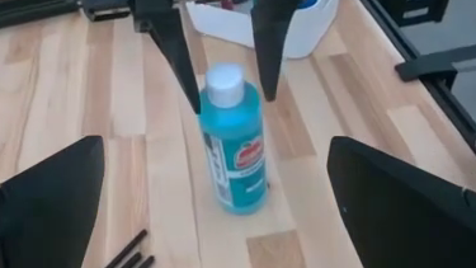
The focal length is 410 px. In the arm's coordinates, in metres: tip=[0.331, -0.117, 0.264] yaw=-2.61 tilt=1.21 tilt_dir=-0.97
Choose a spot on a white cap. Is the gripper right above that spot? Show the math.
White cap: pixel (226, 73)
Where the gripper would land: below the image
Error right in the image ≈ -0.001 m
Error up in the image ≈ 0.158 m
Image right, in the arm's axes = (cos(yaw), sin(yaw)) = (cos(-2.61), sin(-2.61)) = (-0.862, -0.507)
Image up, in the arm's axes = (-sin(yaw), cos(yaw)) = (0.507, -0.862)
Move = error right × image right + error up × image up = -0.001 × (-0.862, -0.507) + 0.158 × (0.507, -0.862) = (0.081, -0.136) m
New position = tip + move = (0.331, -0.117) + (0.081, -0.136) = (0.412, -0.253) m
Length of the move = √(0.081² + (-0.136)²) = 0.158 m
Lined up (within 0.02 m)? 0.158 ≥ 0.02, so no
